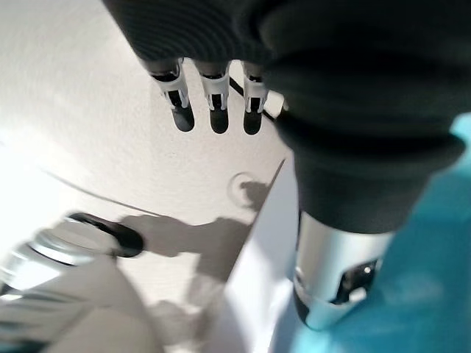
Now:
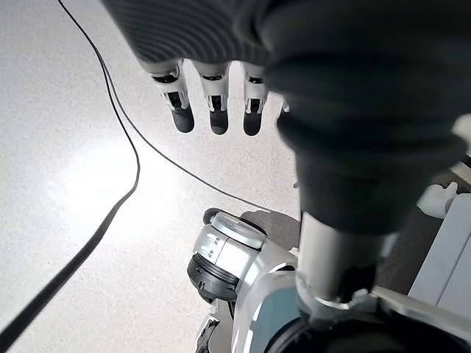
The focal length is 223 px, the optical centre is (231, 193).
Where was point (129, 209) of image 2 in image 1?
out of view
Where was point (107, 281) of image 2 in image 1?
out of view
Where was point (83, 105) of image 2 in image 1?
out of view
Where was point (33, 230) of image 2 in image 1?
out of view
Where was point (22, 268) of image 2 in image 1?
out of view
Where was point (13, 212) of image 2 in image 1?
out of view
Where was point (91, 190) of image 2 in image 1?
out of view
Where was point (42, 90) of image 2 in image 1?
out of view
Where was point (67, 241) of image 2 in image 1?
out of view
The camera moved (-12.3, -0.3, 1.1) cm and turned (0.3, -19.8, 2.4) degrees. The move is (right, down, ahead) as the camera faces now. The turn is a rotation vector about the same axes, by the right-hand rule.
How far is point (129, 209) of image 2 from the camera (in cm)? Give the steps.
Match in image 1: out of view, so can't triangulate
Depth by eye ~ 60.8 cm
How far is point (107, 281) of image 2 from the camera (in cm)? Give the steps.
Match in image 1: out of view, so can't triangulate
Depth by eye ~ 59.1 cm
